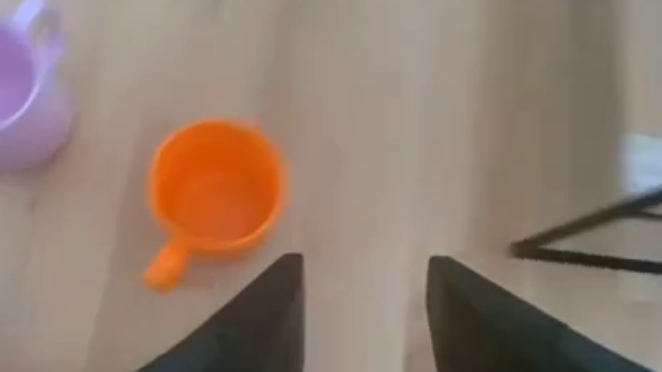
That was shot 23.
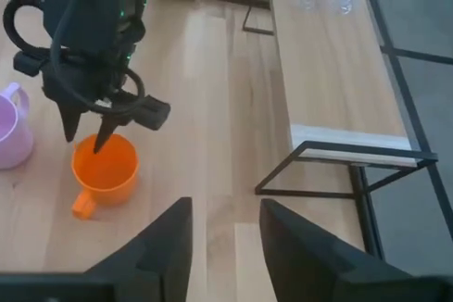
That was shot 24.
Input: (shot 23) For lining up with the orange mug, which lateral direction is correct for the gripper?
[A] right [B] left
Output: B
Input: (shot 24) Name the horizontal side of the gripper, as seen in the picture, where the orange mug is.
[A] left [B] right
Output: A
